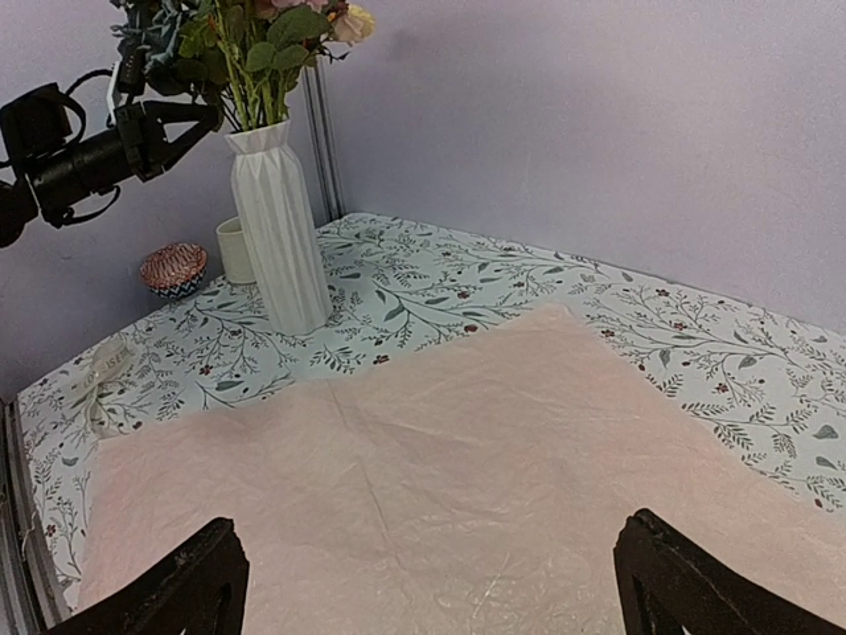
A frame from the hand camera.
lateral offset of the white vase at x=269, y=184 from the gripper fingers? Probably 15.7 cm to the left.
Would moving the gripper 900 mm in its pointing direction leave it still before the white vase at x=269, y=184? No.
